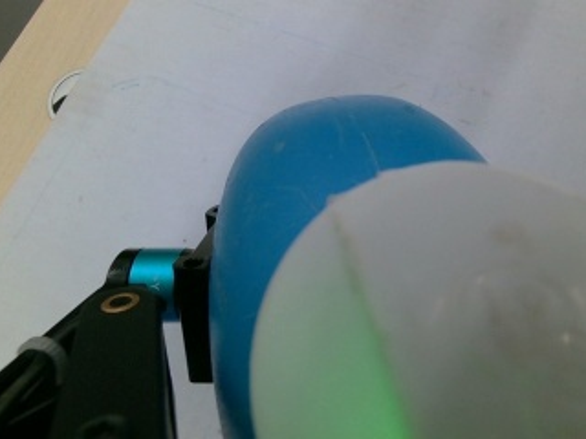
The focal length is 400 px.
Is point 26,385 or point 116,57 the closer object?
point 26,385

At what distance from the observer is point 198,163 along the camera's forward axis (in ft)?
0.94

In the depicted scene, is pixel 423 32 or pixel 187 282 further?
pixel 423 32

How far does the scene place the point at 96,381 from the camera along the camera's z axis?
0.199ft

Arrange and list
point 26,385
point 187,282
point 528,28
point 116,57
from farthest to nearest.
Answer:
point 116,57 → point 528,28 → point 187,282 → point 26,385

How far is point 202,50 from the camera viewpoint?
1.008ft

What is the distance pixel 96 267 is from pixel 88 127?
106mm

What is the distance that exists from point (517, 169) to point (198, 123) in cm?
22.5

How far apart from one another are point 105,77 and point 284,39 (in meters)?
0.14

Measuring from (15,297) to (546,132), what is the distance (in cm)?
37.7

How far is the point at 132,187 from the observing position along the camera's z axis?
0.29 meters

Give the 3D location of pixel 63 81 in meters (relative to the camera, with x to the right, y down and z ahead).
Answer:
(-0.187, -0.113, 0.337)

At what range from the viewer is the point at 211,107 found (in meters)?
0.29

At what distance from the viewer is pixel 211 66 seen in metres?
0.30

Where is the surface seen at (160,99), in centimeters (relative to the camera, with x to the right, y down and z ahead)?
(-9.7, -8.9, 30.1)

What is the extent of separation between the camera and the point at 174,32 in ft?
1.03

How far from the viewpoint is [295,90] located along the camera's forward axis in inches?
11.41

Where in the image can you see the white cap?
[484, 321]
